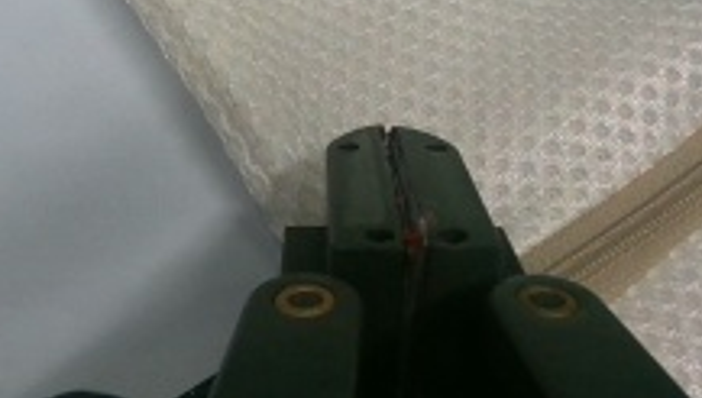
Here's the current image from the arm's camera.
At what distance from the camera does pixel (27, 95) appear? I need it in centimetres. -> 11.4 centimetres.
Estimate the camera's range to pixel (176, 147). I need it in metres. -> 0.115 metres.
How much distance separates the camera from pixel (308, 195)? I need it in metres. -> 0.098 metres.
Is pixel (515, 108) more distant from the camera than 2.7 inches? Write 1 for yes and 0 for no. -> 1
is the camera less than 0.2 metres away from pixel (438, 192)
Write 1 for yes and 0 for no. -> 1
